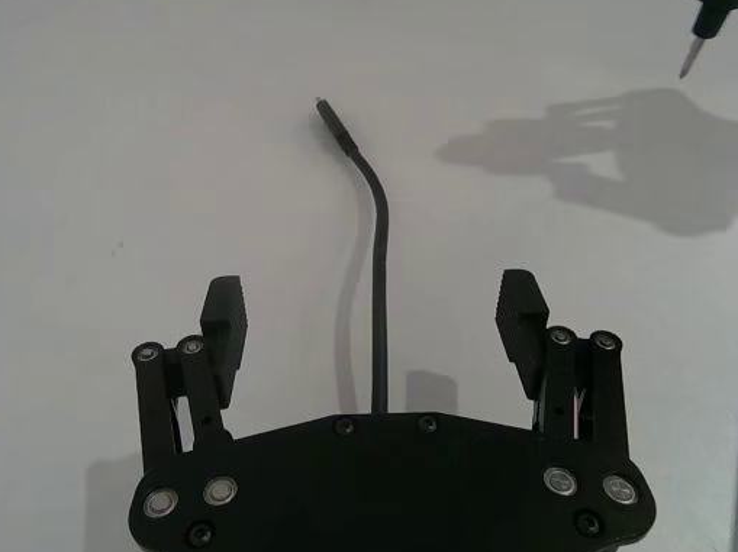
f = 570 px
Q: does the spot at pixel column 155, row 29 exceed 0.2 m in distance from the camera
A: yes
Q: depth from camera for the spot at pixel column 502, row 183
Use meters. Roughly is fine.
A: 0.26 m
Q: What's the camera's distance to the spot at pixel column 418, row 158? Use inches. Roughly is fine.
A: 11 in
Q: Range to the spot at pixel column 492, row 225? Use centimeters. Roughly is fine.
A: 25 cm
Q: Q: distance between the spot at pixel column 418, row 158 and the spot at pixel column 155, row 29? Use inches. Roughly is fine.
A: 9 in
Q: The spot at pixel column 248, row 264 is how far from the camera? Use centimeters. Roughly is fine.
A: 24 cm
